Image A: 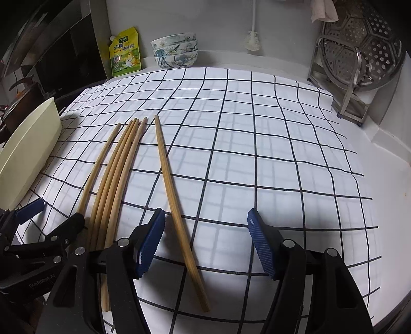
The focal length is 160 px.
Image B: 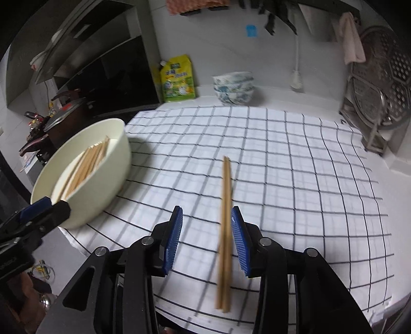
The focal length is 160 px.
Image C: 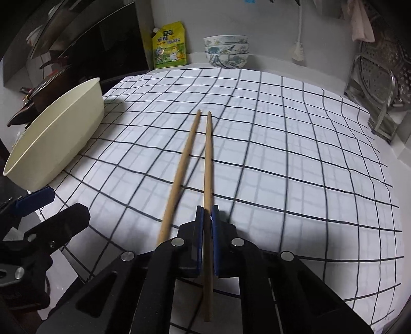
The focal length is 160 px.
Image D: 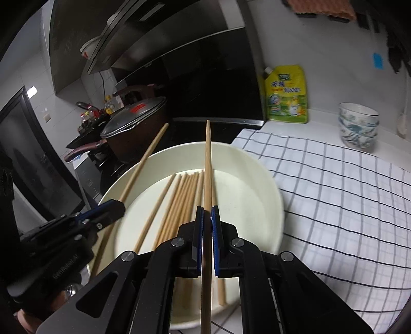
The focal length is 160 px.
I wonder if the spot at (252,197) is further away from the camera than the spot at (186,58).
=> Nope.
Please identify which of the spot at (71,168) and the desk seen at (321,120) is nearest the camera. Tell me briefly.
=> The desk seen at (321,120), it seems.
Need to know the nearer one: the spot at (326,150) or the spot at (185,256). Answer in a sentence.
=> The spot at (185,256) is closest.
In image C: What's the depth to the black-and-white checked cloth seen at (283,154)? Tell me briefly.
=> Roughly 6.4 inches from the viewpoint.
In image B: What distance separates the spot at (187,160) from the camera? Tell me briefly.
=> Close to 11.5 inches.
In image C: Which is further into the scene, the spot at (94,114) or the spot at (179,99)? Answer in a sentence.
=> The more distant is the spot at (179,99).
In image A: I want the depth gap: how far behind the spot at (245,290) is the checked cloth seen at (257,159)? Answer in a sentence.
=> The checked cloth seen at (257,159) sits 2.8 inches further back.
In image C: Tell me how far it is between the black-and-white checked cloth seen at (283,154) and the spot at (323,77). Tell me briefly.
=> Estimated: 16.5 inches.
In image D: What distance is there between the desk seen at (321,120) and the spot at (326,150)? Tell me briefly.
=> Around 6.4 inches, point to point.
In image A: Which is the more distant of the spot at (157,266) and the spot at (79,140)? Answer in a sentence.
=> The spot at (79,140) is further away.
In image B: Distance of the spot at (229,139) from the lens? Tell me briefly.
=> Roughly 12.6 inches from the viewpoint.
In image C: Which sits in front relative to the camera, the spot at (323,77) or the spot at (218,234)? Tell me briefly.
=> Closer: the spot at (218,234)
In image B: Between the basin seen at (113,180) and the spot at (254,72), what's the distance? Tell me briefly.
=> Roughly 19.7 inches in a straight line.
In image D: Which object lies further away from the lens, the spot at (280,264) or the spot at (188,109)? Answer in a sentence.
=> It's the spot at (188,109).
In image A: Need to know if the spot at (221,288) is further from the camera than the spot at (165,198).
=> Nope.
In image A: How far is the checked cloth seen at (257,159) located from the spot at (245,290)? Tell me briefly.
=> About 4.9 inches.
